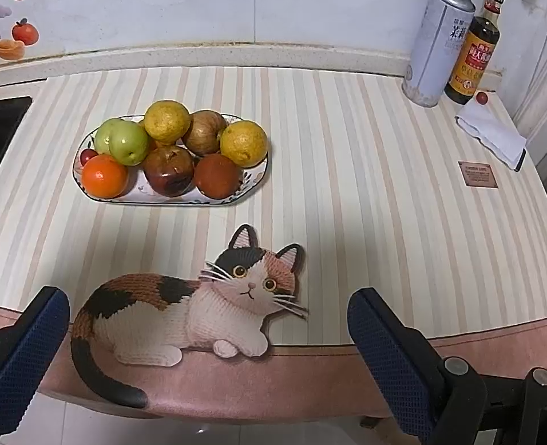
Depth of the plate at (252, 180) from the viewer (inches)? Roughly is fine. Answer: 18 inches.
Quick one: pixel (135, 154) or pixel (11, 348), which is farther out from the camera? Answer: Pixel (135, 154).
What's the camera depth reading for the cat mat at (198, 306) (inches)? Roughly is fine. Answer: 15 inches.
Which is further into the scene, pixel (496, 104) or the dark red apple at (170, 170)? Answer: Pixel (496, 104).
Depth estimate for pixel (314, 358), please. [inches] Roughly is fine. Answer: 15 inches.
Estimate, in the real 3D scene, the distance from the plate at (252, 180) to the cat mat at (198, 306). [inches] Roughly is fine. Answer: 7 inches.
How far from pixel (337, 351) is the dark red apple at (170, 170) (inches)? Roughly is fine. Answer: 11 inches.
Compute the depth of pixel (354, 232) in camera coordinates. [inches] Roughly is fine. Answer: 18 inches.
